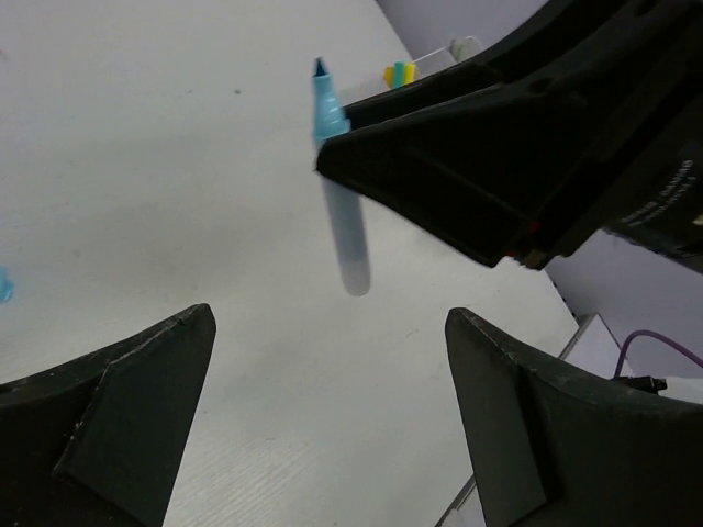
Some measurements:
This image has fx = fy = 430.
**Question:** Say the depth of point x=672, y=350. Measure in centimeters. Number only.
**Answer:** 68.2

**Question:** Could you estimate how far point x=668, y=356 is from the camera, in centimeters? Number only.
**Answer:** 68.8

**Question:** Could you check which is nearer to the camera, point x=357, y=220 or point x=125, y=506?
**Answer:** point x=125, y=506

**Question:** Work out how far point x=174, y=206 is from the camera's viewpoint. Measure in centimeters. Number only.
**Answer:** 37.4

